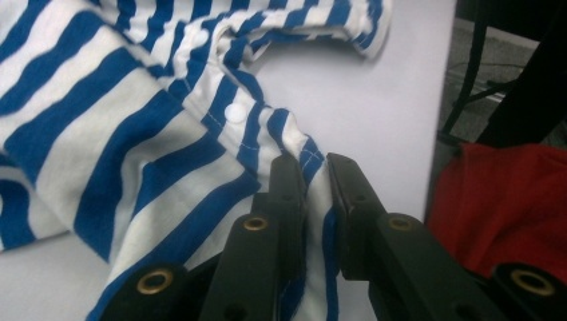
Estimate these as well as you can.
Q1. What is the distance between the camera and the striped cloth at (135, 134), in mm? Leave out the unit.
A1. 107

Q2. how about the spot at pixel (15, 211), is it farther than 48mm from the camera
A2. yes

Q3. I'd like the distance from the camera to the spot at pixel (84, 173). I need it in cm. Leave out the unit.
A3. 9.8

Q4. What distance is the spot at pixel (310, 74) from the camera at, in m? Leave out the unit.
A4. 0.157

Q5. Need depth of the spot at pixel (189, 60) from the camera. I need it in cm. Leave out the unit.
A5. 14.9

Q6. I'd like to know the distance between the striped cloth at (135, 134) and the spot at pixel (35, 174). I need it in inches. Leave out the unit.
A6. 1.3

